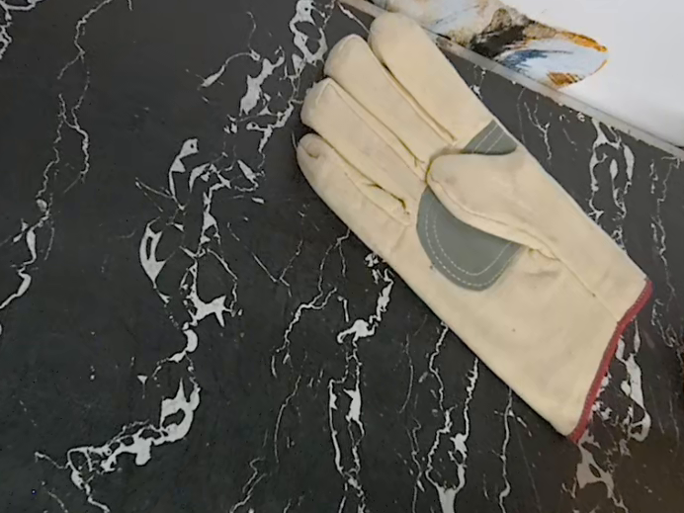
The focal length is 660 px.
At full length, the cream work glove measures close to 24.4 cm.
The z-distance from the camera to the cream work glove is 39.6 cm.
